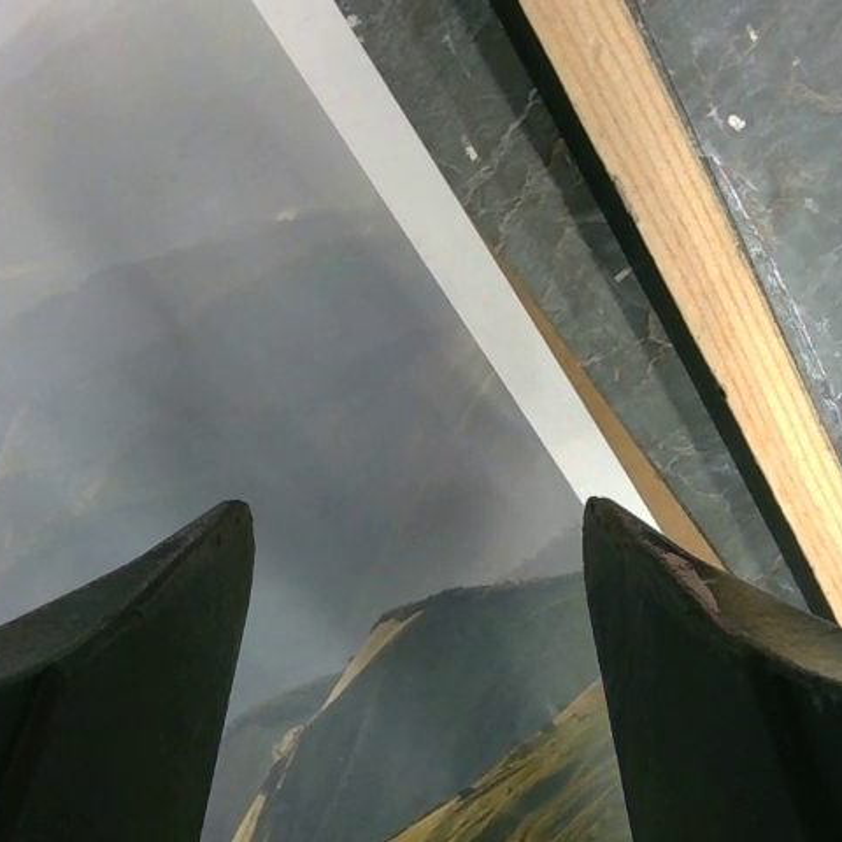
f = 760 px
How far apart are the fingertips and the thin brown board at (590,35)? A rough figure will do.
9 cm.
